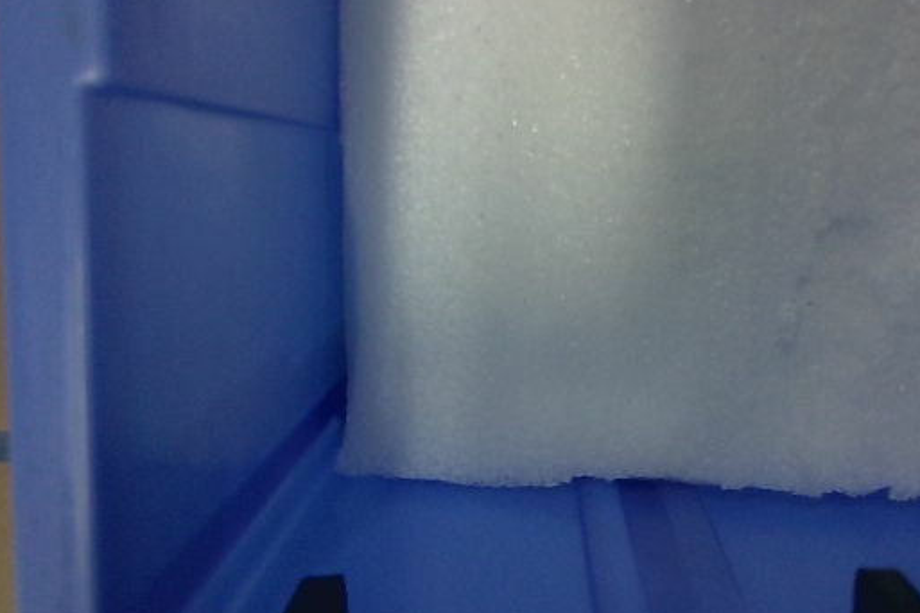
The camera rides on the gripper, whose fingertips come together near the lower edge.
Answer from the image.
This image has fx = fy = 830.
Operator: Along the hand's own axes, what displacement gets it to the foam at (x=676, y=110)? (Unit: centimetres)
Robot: 2.4 cm to the right / 9.8 cm up / 5.8 cm forward
